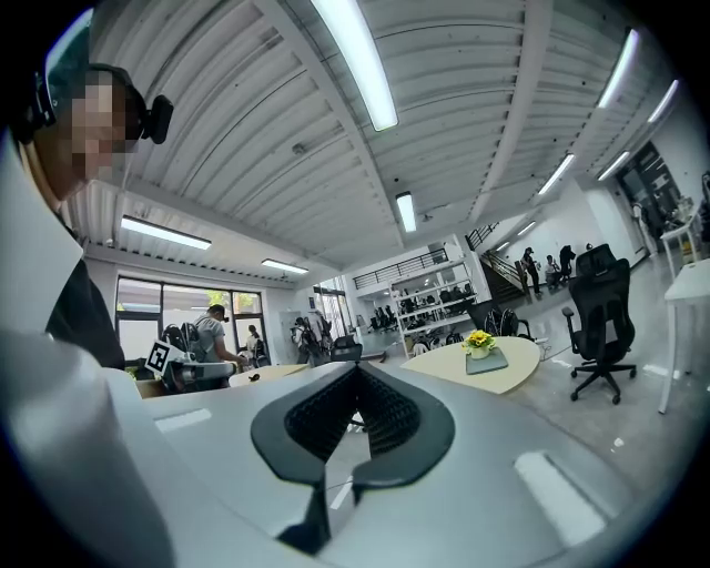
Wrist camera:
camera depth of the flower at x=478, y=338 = 89 centimetres.
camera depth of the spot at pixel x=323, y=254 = 405 centimetres.
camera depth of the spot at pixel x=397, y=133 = 141 centimetres.
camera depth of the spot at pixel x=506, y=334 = 141 centimetres.
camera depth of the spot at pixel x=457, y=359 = 102 centimetres.
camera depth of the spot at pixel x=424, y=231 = 405 centimetres.
